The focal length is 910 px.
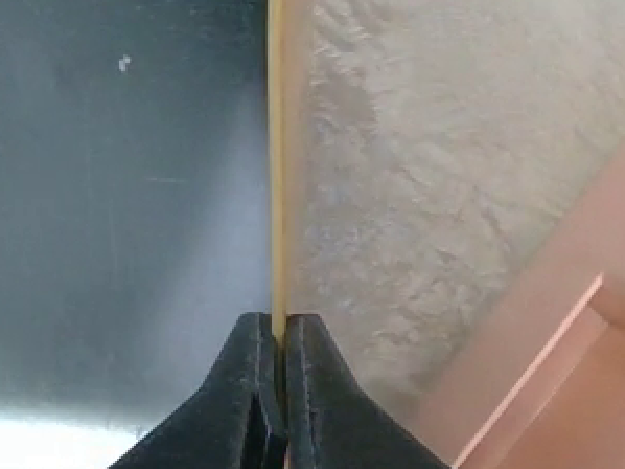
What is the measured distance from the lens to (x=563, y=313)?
255 mm

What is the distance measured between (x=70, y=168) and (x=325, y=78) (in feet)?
0.371

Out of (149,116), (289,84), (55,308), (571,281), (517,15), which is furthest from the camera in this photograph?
(517,15)

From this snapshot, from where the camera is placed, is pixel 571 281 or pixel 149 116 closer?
pixel 149 116

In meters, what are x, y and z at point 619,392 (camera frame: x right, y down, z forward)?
(0.085, 0.044, 0.252)

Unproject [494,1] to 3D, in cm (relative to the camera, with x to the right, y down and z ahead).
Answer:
(5.6, -7.1, 28.0)

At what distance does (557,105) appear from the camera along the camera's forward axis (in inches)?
11.36

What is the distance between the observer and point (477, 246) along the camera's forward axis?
28.9cm

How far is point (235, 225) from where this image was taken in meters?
0.177

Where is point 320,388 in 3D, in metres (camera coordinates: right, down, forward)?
(0.001, 0.018, 0.106)

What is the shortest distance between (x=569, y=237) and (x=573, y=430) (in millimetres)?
59

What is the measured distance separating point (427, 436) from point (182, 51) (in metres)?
0.157

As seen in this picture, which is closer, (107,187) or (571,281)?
(107,187)

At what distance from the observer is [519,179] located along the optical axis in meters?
0.289

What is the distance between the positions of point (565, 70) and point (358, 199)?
0.255 ft

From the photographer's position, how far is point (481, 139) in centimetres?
28.5

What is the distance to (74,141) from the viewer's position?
175mm

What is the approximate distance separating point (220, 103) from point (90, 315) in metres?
0.060

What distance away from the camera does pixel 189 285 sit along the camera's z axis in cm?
18.7

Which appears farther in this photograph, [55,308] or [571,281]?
[571,281]

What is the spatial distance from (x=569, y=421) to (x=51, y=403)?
0.144m

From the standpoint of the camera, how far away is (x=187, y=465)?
0.083 meters

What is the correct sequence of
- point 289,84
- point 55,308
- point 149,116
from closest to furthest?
1. point 289,84
2. point 149,116
3. point 55,308
